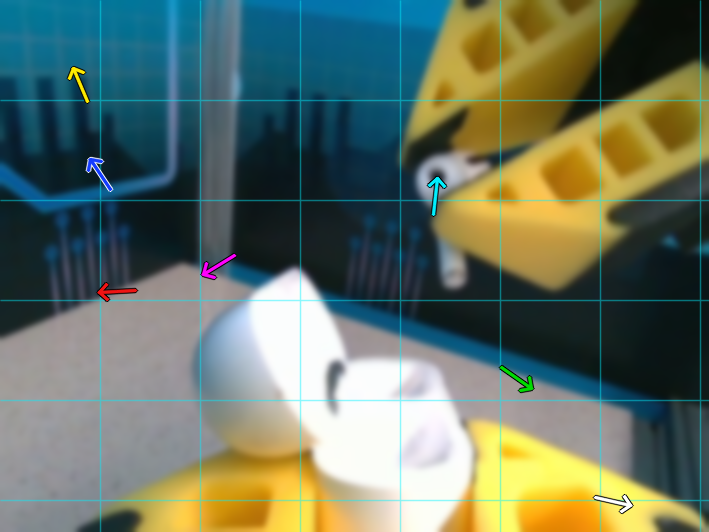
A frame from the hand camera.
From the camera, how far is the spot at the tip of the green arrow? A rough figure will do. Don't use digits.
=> Six hundred ninety millimetres
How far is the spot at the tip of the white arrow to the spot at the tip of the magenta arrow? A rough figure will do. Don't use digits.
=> Eight hundred sixty-five millimetres
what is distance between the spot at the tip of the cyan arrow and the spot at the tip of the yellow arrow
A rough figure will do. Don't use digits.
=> Six hundred sixty-nine millimetres
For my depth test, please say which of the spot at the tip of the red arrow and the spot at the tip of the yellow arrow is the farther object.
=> The spot at the tip of the red arrow
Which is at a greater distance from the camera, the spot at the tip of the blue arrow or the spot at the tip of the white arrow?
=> The spot at the tip of the blue arrow
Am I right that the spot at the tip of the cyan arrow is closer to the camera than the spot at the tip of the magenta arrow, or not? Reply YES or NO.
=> YES
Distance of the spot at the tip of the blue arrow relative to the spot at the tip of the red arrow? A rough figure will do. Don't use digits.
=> One hundred eighty-seven millimetres
